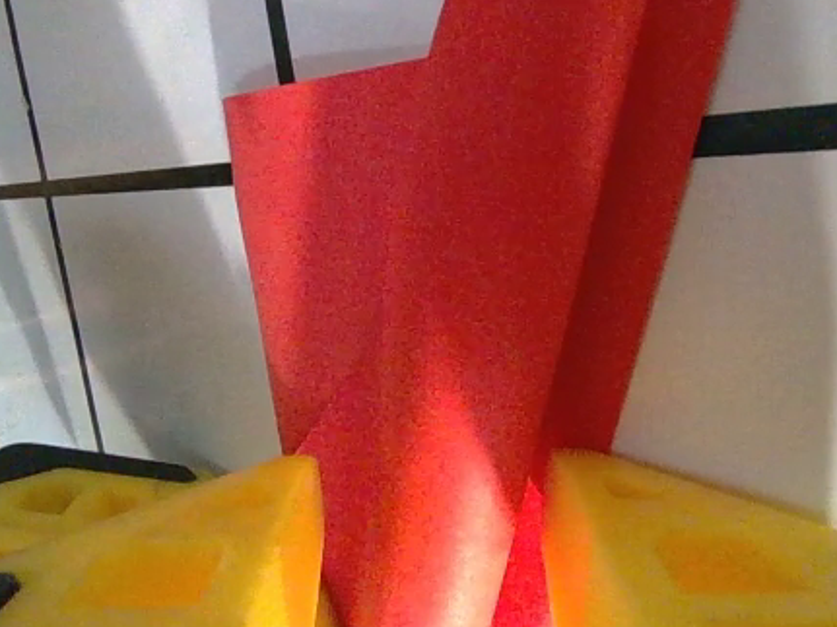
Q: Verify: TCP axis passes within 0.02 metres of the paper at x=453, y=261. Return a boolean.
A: False
